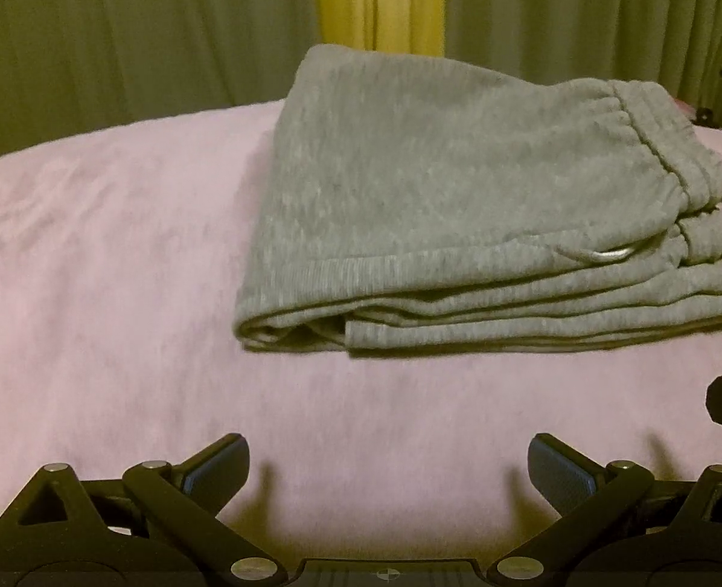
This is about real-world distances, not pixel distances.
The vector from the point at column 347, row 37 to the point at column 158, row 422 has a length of 101.0 cm.
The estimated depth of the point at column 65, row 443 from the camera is 19.0 cm.
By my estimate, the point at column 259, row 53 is 97.2 cm from the camera.
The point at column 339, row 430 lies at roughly 19.6 cm from the camera.
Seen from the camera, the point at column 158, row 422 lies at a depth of 20.0 cm.
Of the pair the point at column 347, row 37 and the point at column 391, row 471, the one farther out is the point at column 347, row 37.
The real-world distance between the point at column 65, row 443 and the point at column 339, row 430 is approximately 14.6 cm.
